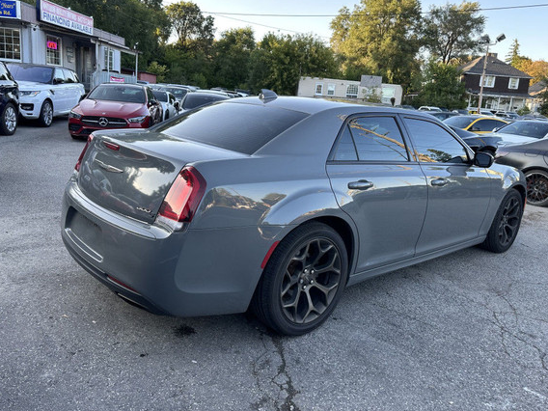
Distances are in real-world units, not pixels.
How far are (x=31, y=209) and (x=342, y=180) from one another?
13.0 ft

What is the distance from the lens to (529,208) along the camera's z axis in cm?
781

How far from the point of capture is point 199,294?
2551 millimetres

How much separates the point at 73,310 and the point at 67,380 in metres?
0.78

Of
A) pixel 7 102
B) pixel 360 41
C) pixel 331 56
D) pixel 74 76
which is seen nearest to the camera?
pixel 7 102

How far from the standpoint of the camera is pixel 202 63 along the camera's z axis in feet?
210

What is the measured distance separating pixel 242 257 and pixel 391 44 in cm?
6100

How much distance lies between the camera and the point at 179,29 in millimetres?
74580

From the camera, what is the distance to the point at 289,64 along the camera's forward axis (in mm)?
49487

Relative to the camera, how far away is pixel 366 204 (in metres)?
3.17

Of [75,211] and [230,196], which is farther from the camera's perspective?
[75,211]

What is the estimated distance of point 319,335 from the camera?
10.0ft

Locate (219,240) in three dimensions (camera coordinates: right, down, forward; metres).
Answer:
(-0.30, 0.19, 2.51)

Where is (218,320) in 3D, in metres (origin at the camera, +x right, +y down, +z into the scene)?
(-0.38, 0.80, 3.15)

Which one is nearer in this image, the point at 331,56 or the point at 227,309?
the point at 227,309

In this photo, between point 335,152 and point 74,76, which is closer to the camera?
point 335,152

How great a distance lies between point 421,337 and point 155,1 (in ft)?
246

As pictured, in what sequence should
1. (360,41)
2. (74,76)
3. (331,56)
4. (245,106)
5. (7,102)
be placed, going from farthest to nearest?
(360,41) → (331,56) → (74,76) → (7,102) → (245,106)

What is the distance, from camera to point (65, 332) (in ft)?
9.31

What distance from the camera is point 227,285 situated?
2615mm

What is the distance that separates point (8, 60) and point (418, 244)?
22.7 m

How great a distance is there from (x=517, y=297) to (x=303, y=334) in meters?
2.17

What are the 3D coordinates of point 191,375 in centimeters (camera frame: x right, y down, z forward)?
(-45, 94, 252)
